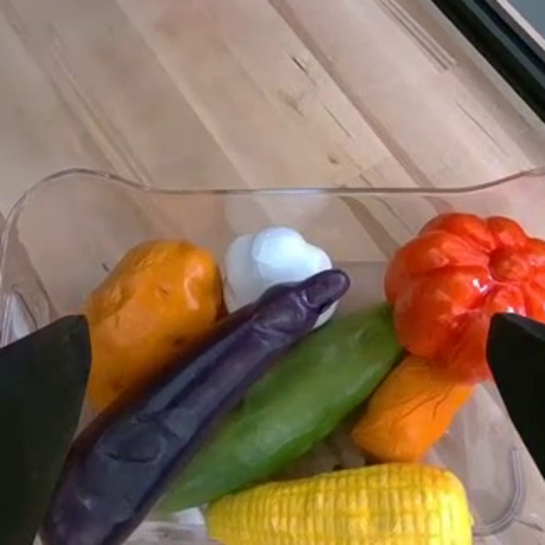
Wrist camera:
[request] For the purple eggplant located at x=207, y=384 and the orange-red pumpkin located at x=482, y=284, which is closer to the gripper's fingertips?
[reply] the purple eggplant
[request] Is a 5 centimetres forward movement of the gripper going to overshoot the cucumber located at x=289, y=403 with the fingertips?
[reply] no
[request] Which direction, right or left, gets the cucumber located at x=289, y=403 over to the orange-red pumpkin located at x=482, y=284?
[reply] right
[request] To get the orange-red pumpkin located at x=482, y=284 onto the cucumber located at x=289, y=403, is the required image direction down or up?
[reply] down
